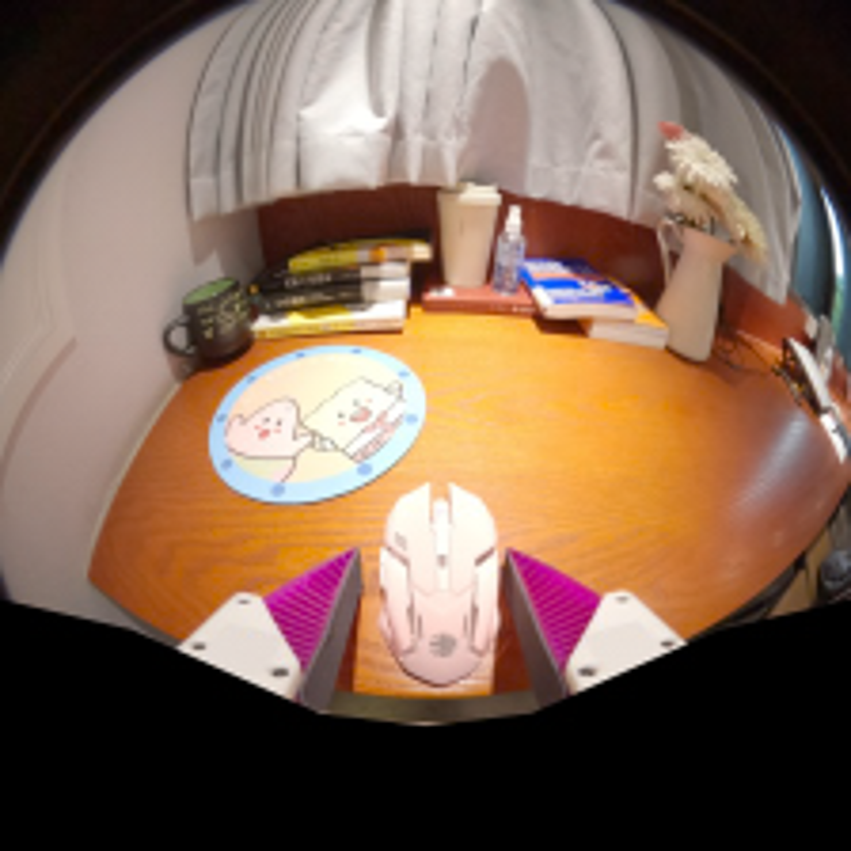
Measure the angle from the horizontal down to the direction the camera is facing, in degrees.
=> 44
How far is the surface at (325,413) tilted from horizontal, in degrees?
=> 2
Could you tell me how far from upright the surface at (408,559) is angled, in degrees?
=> 65
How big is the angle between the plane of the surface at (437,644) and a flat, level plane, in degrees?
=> 31
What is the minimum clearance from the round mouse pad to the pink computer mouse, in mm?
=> 44
